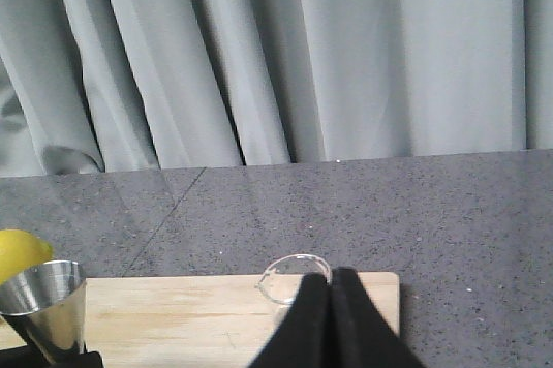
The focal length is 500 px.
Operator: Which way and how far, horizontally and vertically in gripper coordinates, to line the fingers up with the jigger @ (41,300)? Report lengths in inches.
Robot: Move the gripper 6.4 inches left and 3.9 inches down.
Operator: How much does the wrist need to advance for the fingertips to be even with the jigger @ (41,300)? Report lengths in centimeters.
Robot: Roughly 14.8 centimeters.
